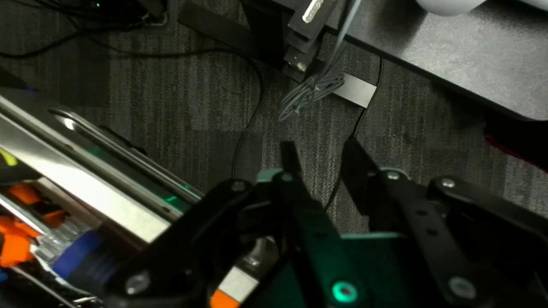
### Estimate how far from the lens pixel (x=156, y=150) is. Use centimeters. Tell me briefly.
Roughly 108.9 cm from the viewpoint.

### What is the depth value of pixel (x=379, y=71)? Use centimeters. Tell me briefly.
Roughly 99.7 cm from the viewpoint.

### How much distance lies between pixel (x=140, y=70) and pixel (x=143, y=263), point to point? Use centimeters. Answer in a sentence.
My estimate is 112.5 cm.

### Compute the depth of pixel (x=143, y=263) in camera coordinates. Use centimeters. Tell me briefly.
About 8.6 cm.

